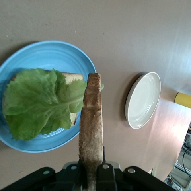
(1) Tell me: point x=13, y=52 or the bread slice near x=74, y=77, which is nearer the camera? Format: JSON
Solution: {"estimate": "point x=13, y=52"}
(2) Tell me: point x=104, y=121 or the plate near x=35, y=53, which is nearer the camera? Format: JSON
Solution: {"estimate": "plate near x=35, y=53"}
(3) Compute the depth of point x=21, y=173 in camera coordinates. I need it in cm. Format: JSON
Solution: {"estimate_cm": 30.0}
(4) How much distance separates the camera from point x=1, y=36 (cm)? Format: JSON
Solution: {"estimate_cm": 21.7}
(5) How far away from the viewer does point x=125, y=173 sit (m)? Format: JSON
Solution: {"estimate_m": 0.106}
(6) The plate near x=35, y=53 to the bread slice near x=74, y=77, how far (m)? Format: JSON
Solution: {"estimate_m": 0.080}
